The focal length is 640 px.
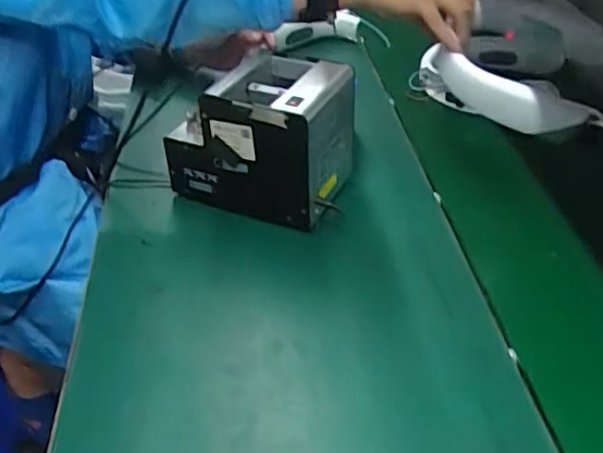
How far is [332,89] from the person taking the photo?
0.69 meters

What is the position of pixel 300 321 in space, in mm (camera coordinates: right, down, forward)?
(-1, 91, 611)

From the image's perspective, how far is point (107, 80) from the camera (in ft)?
4.59

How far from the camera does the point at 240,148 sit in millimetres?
672

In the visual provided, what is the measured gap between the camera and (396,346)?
0.59 meters

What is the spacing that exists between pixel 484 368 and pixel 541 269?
0.23m

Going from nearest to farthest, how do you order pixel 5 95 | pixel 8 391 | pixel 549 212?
pixel 549 212, pixel 5 95, pixel 8 391

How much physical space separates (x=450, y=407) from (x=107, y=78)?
1136 millimetres

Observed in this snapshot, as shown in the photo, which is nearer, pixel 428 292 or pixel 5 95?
pixel 428 292

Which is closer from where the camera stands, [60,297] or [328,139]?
[328,139]

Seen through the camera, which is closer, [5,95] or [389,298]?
[389,298]

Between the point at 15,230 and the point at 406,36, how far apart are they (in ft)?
2.19

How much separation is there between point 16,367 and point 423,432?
35.95 inches

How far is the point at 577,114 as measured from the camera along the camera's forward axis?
0.71 meters

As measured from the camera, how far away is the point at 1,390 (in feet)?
3.88

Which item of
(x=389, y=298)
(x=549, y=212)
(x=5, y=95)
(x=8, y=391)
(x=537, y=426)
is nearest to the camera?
(x=537, y=426)

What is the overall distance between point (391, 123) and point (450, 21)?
19.8 centimetres

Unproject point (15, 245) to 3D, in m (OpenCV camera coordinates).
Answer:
(-0.405, 0.027, 0.905)

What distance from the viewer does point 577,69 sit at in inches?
37.54

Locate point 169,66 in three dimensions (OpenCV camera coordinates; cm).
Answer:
(-20.8, -25.0, 100.3)

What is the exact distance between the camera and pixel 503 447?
484mm

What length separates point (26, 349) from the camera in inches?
39.38

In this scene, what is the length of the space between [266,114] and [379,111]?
34.0 cm
